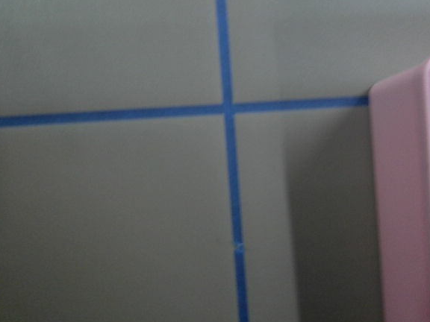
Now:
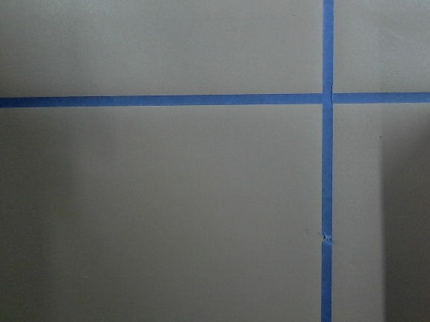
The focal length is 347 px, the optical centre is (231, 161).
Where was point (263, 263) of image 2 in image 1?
[177, 277]
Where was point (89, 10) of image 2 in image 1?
out of view
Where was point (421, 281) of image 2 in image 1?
[329, 277]
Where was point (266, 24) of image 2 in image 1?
[160, 36]
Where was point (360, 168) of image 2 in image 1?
[265, 176]
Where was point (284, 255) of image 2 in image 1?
[198, 267]
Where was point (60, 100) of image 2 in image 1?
out of view
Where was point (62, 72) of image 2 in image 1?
out of view
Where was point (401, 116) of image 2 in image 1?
[300, 122]
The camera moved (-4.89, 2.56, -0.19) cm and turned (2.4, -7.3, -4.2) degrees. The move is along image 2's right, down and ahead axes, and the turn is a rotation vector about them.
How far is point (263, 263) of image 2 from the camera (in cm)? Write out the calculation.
Match in image 1: (177, 277)
Lens distortion: small
Without the rotation = (177, 277) rotated by (-2.4, 7.3, 4.2) degrees = (212, 289)
Parallax in x = 212 - 263 = -51 px
Pixels from centre = 212 - 231 = -19 px
Depth = (focal length × move right - pixels from centre × move ahead) / parallax = (347 × (-4.89) - (-19) × (-0.19)) / (-51) = (-1696.83 - 3.61) / (-51) = -1700.44 / (-51) = 33.3 cm
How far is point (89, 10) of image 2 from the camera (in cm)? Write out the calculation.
Match in image 1: out of view, so can't triangulate
Depth ≈ 33.5 cm
